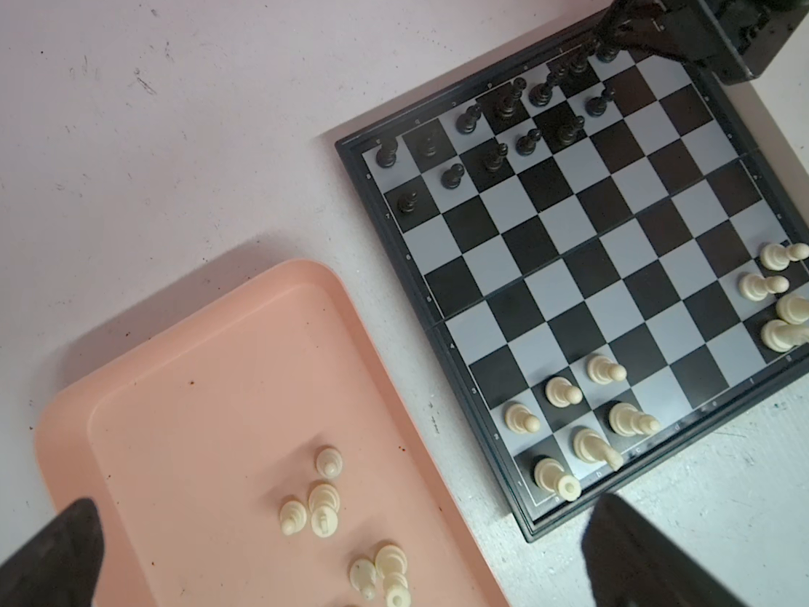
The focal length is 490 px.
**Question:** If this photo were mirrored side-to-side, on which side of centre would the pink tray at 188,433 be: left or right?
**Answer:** Right

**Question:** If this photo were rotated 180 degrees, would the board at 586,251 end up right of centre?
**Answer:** No

